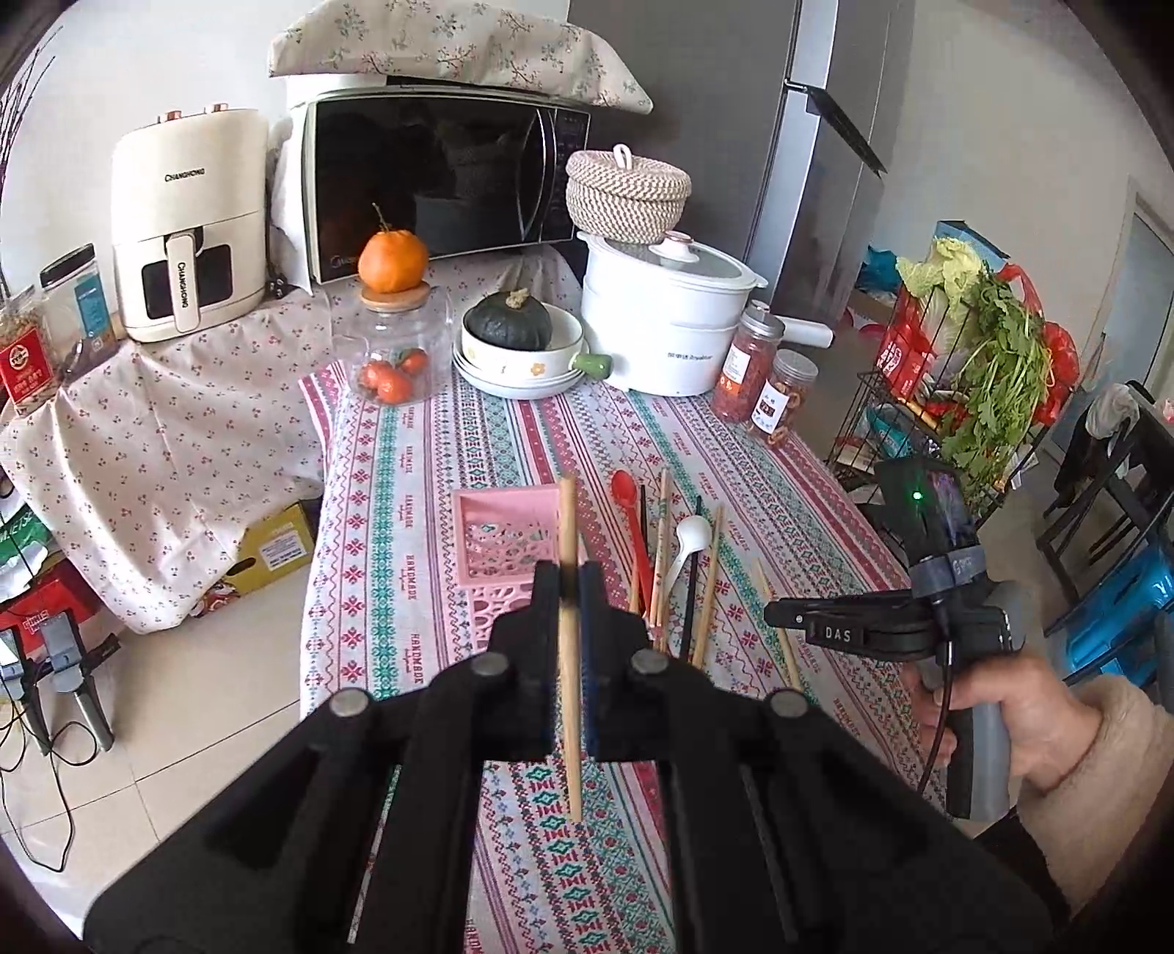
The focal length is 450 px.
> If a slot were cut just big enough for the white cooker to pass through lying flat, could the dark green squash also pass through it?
yes
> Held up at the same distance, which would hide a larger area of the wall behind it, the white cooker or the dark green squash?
the white cooker
